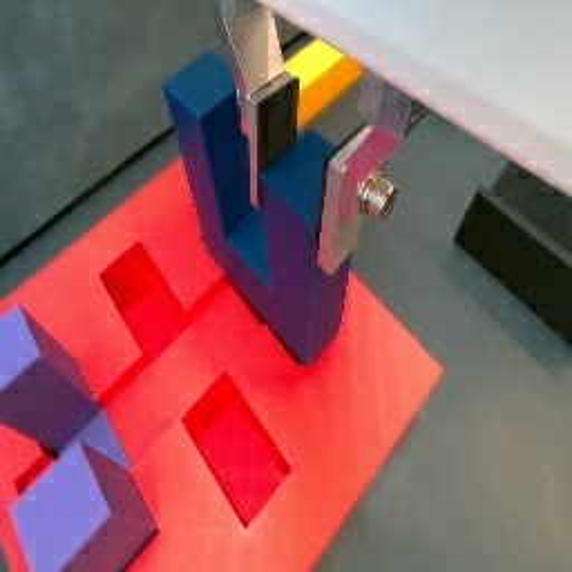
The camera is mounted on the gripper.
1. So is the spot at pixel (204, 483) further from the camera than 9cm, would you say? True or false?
True
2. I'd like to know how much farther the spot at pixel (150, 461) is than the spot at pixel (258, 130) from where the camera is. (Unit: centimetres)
6.3cm
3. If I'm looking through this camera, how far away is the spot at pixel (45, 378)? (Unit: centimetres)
17.5cm
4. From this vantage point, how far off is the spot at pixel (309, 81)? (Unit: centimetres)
35.7cm
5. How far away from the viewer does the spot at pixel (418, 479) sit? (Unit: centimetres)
23.9cm
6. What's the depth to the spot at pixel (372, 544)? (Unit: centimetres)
22.5cm
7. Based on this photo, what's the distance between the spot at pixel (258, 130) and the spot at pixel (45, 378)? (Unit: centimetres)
14.1cm
